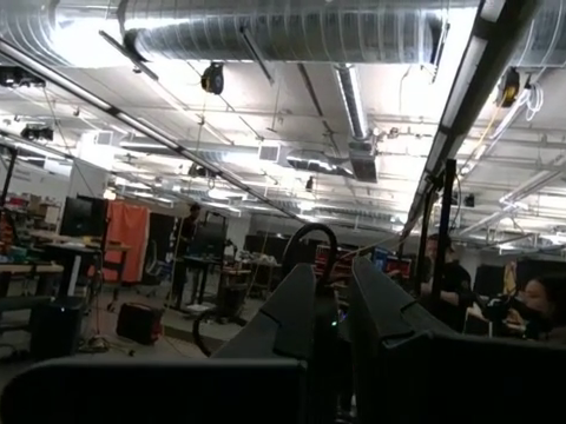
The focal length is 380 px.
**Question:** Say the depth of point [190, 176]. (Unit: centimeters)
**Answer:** approx. 583.2 centimeters

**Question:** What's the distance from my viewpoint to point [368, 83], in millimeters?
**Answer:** approx. 3630 millimeters

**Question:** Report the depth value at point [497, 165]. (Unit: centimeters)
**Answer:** approx. 465.4 centimeters

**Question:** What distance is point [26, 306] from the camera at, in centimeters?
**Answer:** approx. 322.7 centimeters

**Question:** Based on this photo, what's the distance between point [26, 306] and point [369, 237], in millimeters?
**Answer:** approx. 4295 millimeters

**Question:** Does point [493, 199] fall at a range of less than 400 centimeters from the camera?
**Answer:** no

